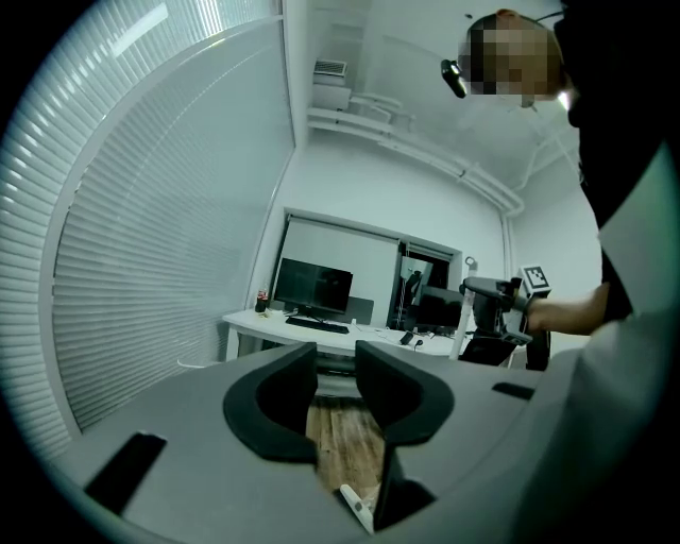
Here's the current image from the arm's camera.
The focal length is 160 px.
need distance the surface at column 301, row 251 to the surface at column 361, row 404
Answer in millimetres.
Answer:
1623 millimetres
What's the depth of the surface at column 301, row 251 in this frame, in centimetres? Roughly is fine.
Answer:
164 centimetres
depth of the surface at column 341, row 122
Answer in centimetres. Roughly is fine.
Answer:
144 centimetres
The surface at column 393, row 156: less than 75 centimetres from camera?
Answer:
no
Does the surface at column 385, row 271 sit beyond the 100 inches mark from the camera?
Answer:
no
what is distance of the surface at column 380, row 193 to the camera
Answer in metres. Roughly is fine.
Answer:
1.69 metres
